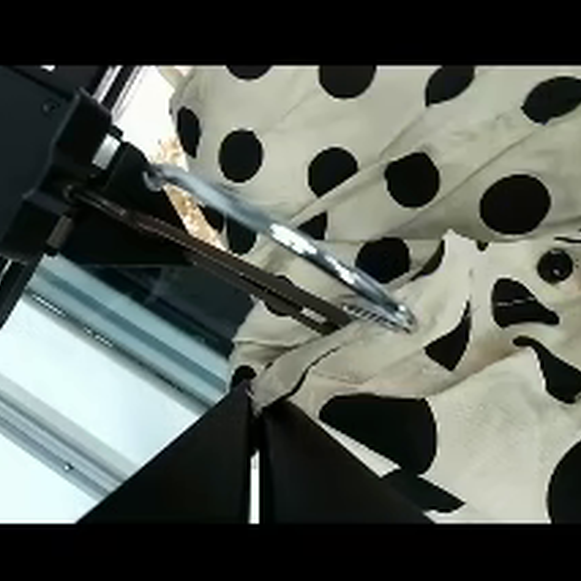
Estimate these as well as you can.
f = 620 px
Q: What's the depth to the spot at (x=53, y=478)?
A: 482 mm
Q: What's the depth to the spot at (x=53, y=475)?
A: 482 mm
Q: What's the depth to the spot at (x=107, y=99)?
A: 437 mm
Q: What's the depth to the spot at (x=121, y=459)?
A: 472 mm
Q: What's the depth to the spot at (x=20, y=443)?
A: 486 mm
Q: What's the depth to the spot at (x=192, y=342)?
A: 461 mm
